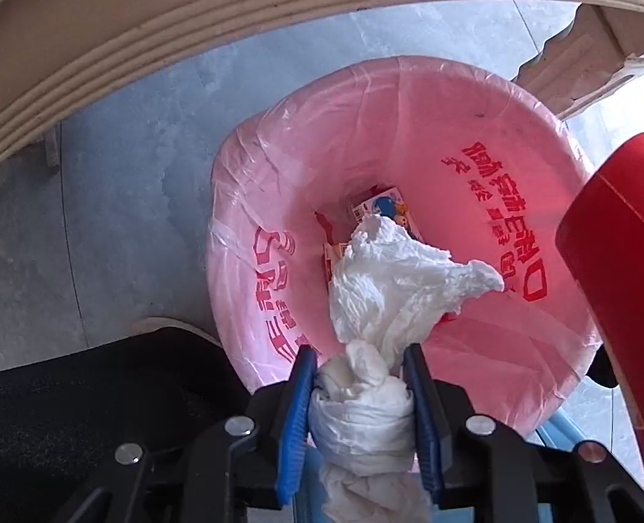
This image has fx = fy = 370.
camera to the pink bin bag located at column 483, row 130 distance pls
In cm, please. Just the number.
24.5
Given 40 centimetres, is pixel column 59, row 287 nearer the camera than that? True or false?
False
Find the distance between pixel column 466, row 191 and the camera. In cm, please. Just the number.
34.3
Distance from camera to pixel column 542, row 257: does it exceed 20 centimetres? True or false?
True
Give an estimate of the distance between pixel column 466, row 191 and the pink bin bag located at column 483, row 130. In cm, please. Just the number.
10.4
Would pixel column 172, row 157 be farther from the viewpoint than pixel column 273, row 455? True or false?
True
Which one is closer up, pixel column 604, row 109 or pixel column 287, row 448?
pixel column 287, row 448
